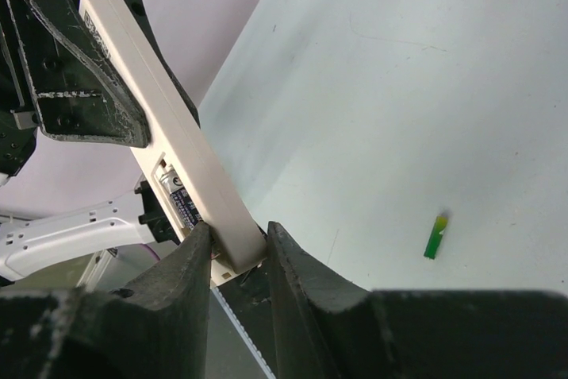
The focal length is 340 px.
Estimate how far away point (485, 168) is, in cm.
32.9
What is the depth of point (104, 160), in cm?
73.0
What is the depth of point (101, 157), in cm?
72.5
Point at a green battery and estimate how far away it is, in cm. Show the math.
Position in the image: (443, 218)
Edges: (428, 257), (444, 212)
Size in the image = √((444 - 428)² + (257 - 212)²) = 48 px
Physical size ≈ 4.8 cm
Distance = focal length × physical size / size in the image = 340 × 4.8 / 48 = 34.0 cm
